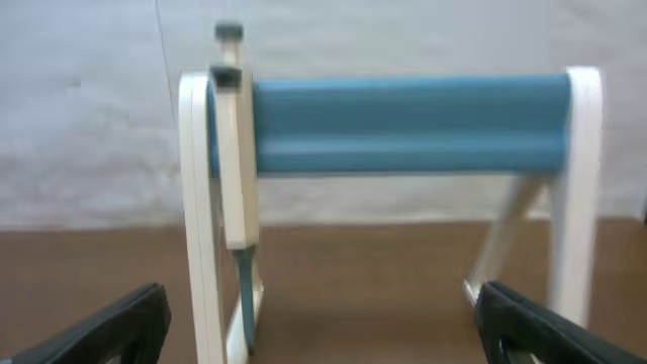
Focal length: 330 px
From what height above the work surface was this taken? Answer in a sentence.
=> The lens's height over the work surface is 30.5 cm.
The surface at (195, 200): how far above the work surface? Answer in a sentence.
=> Relative to the work surface, the height of the surface at (195, 200) is 19.3 cm.
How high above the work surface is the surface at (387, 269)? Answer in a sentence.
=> The surface at (387, 269) is 0.0 cm above the work surface.
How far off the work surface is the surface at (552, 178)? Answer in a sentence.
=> Relative to the work surface, the height of the surface at (552, 178) is 20.2 cm.
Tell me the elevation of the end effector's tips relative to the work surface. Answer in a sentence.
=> The tool tip's height over the work surface is 23.6 cm.
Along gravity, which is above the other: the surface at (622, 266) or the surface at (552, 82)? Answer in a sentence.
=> Of the surface at (622, 266) and the surface at (552, 82), the surface at (552, 82) is higher.
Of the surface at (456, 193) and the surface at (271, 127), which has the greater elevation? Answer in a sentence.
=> The one that's higher is the surface at (271, 127).
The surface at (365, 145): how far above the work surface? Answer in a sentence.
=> The surface at (365, 145) is 23.0 cm above the work surface.
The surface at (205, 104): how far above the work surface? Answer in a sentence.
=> The surface at (205, 104) is 26.2 cm above the work surface.
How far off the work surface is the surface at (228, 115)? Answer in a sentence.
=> Measured up from the work surface, the surface at (228, 115) is at 25.8 cm.
